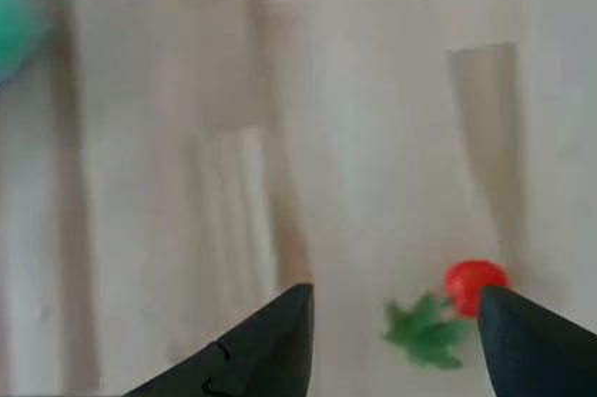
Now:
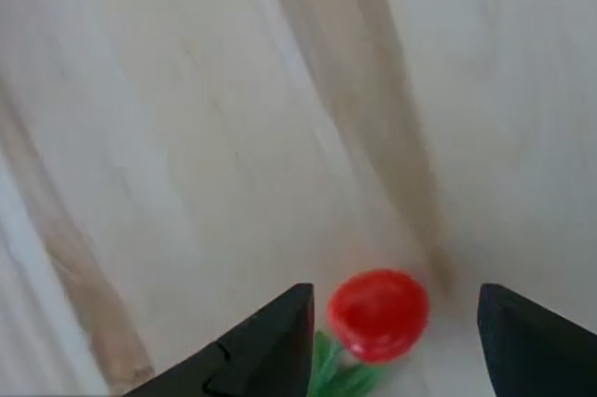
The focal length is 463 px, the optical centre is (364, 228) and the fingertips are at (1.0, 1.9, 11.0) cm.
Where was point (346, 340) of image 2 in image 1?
[452, 300]
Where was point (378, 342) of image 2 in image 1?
[472, 303]
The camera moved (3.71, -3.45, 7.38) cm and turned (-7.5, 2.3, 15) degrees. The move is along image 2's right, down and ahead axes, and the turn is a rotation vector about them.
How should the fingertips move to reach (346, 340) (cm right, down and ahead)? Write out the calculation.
In image 1: (452, 300)
Lens distortion: small
With the camera's turn undone = (452, 300) rotated by (7.5, -2.3, -15) degrees = (440, 217)
Disparity in y = 217 - 340 = -123 px
Pixels from centre = 217 - 228 = -11 px
Depth = (focal length * move down - pixels from centre * move ahead) / disparity = (463 * (-3.45) - (-11) * 7.38) / (-123) = (-1597.35 - (-81.18)) / (-123) = -1516.17 / (-123) = 12.3 cm
Right of the camera = (x - centre x) * depth / focal length = (346 - 364) * 12.3 / 463 = -0.5 cm
Down from the camera = (y - centre y) * depth / focal length = (340 - 228) * 12.3 / 463 = 3.0 cm
From the fingertips = (right, down, depth) - fingertips = (-0.5, 3.0, 12.3) - (1.0, 1.9, 11.0) = (-1.5, 1.1, 1.3) cm
Would closing now pinch that exact spot? maybe
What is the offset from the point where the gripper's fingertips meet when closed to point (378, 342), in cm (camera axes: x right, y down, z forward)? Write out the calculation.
In image 1: (472, 303)
Lens distortion: small
With the camera's turn undone = (472, 303) rotated by (7.5, -2.3, -15) degrees = (460, 215)
Disparity in y = 215 - 342 = -127 px
Pixels from centre = 215 - 228 = -13 px
Depth = (focal length * move down - pixels from centre * move ahead) / disparity = (463 * (-3.45) - (-13) * 7.38) / (-127) = (-1597.35 - (-95.94)) / (-127) = -1501.41 / (-127) = 11.8 cm
Right of the camera = (x - centre x) * depth / focal length = (378 - 364) * 11.8 / 463 = 0.4 cm
Down from the camera = (y - centre y) * depth / focal length = (342 - 228) * 11.8 / 463 = 2.9 cm
From the fingertips = (right, down, depth) - fingertips = (0.4, 2.9, 11.8) - (1.0, 1.9, 11.0) = (-0.6, 1.0, 0.8) cm
Would closing now pinch that exact spot? maybe
